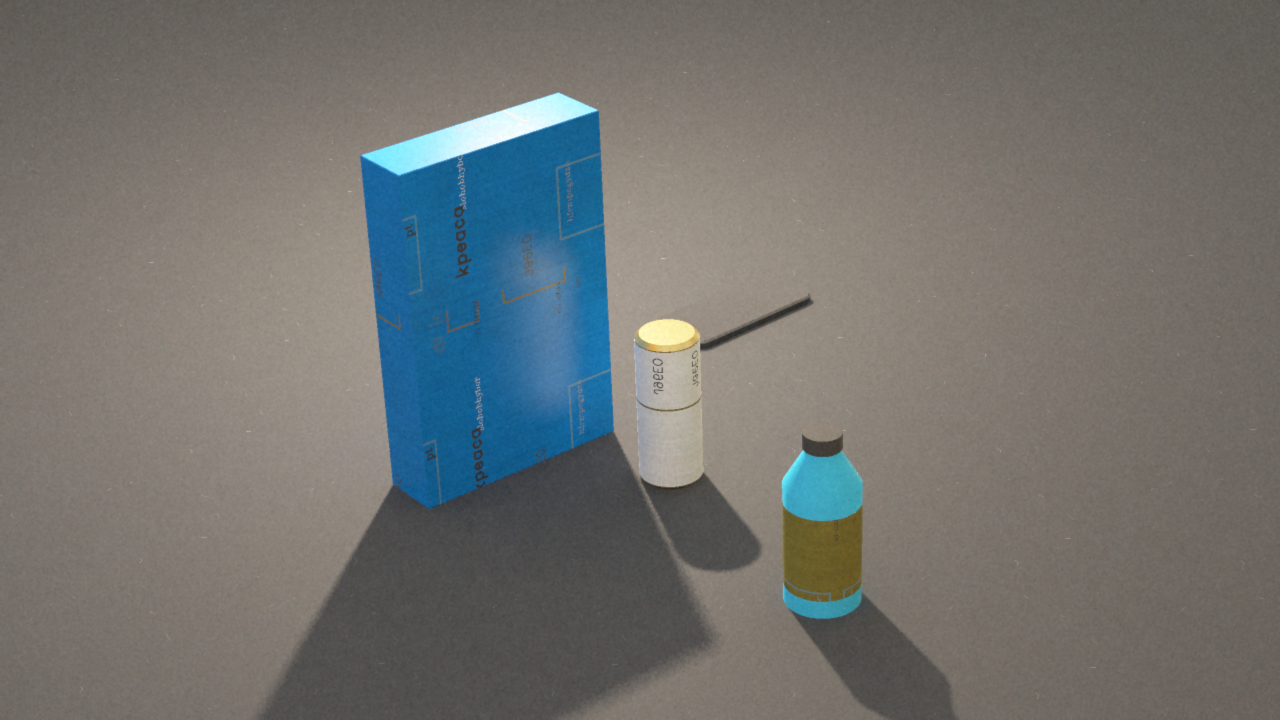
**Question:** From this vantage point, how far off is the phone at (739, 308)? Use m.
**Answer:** 2.17 meters

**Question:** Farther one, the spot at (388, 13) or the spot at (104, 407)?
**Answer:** The spot at (388, 13)

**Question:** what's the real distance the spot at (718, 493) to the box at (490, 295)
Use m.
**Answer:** 0.25 meters

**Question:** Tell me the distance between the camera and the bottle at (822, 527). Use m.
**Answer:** 1.69 meters

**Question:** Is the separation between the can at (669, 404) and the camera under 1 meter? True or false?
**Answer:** False

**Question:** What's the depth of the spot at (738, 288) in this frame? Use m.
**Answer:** 2.20 meters

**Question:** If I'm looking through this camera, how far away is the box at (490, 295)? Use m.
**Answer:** 1.84 meters

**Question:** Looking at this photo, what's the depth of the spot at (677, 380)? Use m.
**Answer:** 1.84 meters

